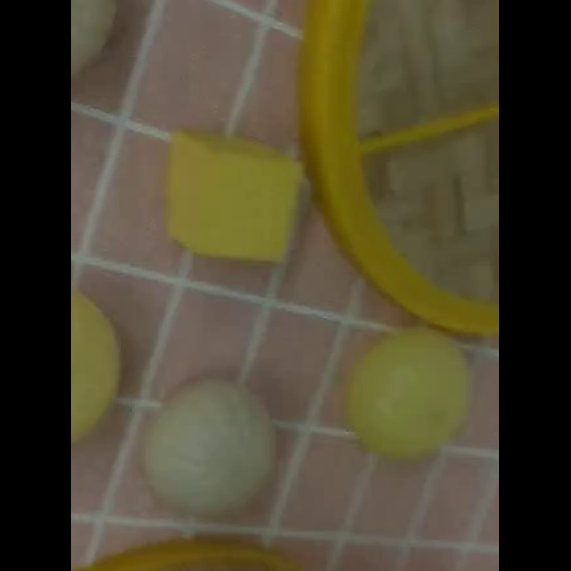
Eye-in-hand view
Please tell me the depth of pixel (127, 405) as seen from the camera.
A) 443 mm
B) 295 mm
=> A
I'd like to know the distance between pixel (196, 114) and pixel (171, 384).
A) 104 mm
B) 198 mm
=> A
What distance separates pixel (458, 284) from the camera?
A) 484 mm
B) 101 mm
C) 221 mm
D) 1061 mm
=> A
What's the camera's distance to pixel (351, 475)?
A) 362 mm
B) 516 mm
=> B
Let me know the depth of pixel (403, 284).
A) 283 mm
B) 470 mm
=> B
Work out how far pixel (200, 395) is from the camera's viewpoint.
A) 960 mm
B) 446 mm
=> B
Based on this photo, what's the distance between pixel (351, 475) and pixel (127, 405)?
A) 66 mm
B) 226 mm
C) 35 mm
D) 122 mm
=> D
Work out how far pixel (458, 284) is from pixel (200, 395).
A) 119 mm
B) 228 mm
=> A
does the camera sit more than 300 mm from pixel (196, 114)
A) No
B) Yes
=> B
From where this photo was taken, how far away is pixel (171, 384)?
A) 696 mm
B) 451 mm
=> B
